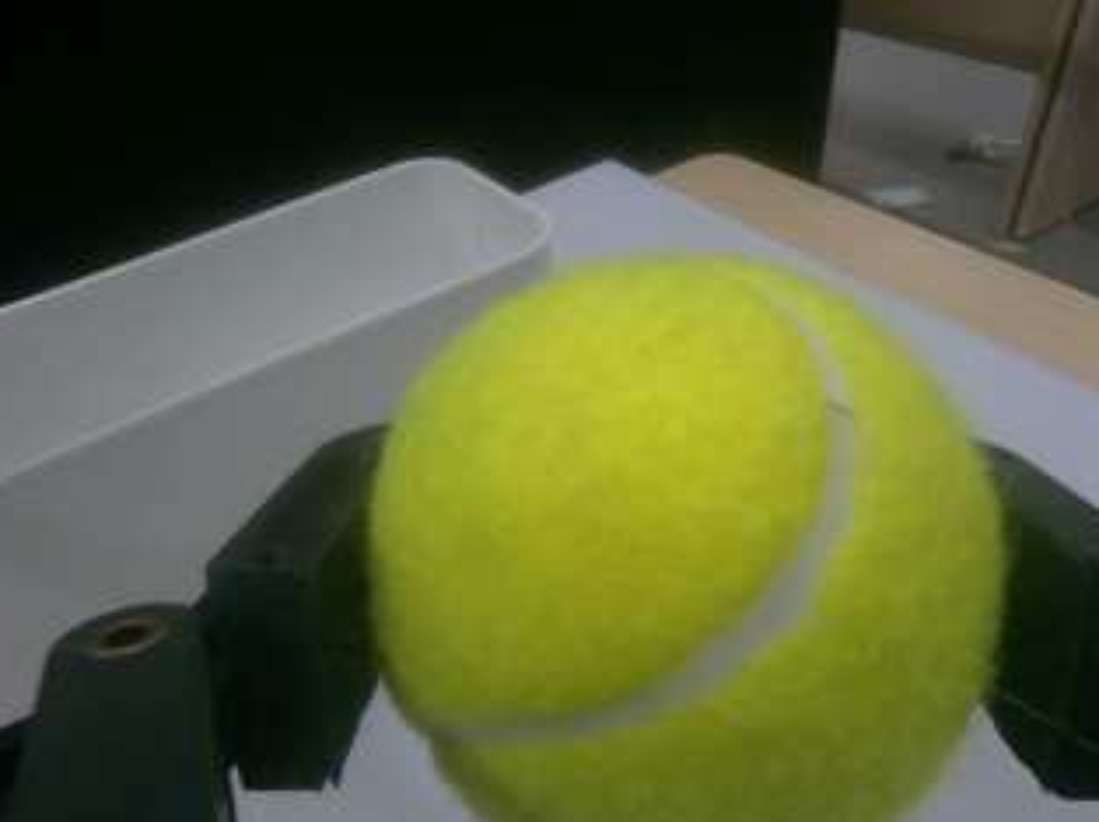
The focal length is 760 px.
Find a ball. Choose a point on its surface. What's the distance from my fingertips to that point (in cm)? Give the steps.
Where the fingertips would meet: pixel (646, 463), depth ≈ 11.2 cm
Ball: pixel (687, 557), depth ≈ 6.1 cm
Ahead = object depth − fingertip depth = 6.1 − 11.2 = -5.1 cm
Right of the fingertips ≈ -0.1 cm
Down from the fingertips ≈ 0.5 cm
Distance = √(ahead² + right² + down²) = √((-5.1)² + (-0.1)² + 0.5²) = 5.1 cm
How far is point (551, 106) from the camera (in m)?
1.300
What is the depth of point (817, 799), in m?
0.064
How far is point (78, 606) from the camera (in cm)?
21.2
